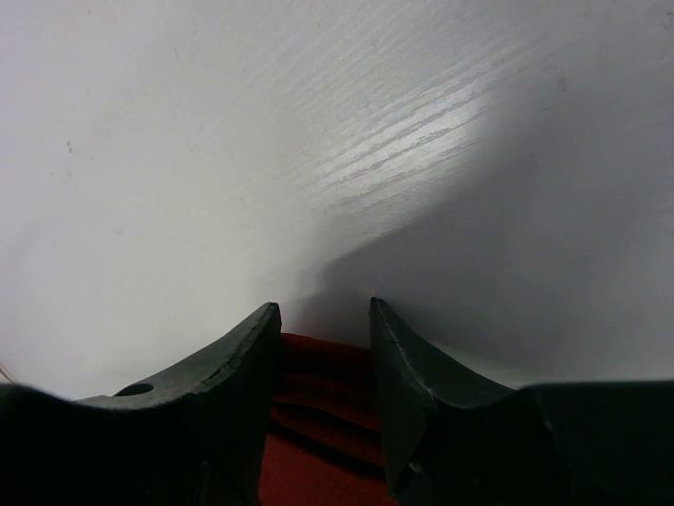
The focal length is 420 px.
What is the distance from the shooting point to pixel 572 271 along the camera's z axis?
4.19 inches

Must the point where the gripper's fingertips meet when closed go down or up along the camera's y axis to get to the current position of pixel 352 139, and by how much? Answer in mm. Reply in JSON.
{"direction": "up", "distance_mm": 54}

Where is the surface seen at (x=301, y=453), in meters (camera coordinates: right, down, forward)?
(-0.015, 0.079, 0.166)

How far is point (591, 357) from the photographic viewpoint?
0.113 m

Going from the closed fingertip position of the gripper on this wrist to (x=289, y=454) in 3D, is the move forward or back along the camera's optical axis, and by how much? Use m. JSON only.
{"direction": "forward", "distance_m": 0.021}

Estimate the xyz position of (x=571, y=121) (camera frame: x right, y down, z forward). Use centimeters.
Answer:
(5.2, -3.0, 9.3)

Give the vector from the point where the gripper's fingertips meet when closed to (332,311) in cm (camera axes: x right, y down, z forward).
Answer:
(0.3, 0.2, 1.3)

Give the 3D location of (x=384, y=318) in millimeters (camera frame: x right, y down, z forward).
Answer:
(13, 18, 121)

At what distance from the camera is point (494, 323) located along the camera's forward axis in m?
0.125

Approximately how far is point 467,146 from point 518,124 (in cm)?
1.3

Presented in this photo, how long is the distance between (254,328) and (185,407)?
0.054 m

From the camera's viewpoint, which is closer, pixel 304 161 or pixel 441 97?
pixel 441 97

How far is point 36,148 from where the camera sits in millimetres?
237

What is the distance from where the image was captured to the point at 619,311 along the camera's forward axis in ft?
0.342

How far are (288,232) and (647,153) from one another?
0.360ft

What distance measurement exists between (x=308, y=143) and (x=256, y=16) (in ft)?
0.132

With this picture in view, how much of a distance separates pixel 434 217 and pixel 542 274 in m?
0.033

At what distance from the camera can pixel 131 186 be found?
201 millimetres

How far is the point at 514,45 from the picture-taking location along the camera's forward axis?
9.2cm

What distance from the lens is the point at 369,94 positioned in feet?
0.380

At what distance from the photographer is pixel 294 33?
120 mm

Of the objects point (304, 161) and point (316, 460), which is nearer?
point (304, 161)

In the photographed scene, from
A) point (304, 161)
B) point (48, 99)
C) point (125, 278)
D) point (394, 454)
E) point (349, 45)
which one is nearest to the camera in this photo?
point (394, 454)

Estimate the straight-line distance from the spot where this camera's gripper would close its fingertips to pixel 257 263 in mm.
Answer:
41

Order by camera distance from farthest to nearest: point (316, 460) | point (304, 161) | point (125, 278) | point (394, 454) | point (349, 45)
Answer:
point (125, 278) → point (316, 460) → point (304, 161) → point (349, 45) → point (394, 454)

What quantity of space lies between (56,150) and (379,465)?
0.750 ft

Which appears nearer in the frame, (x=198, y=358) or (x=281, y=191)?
(x=198, y=358)
